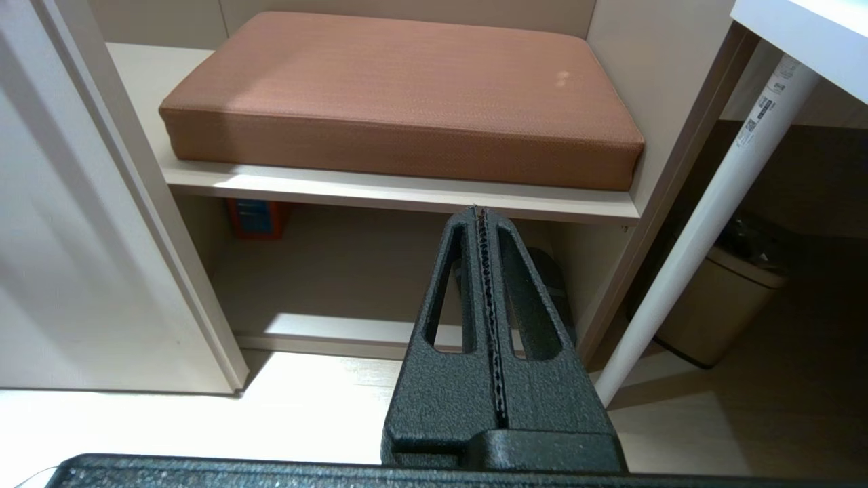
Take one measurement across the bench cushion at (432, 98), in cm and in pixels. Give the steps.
Real size ≈ 65.8 cm
Edges: (182, 81), (628, 113)
Size in pixels = √((628 − 182)² + (113 − 81)²) = 447 px
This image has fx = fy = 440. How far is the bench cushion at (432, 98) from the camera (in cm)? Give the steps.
Depth = focal length × real size / size in pixels = 440 × 65.8 / 447 = 64.8 cm
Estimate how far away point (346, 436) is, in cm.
78.5
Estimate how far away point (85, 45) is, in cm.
41.2
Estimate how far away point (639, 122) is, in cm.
63.2
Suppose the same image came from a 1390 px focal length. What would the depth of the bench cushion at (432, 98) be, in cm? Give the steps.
Depth = focal length × real size / size in pixels = 1390 × 65.8 / 447 = 204.6 cm
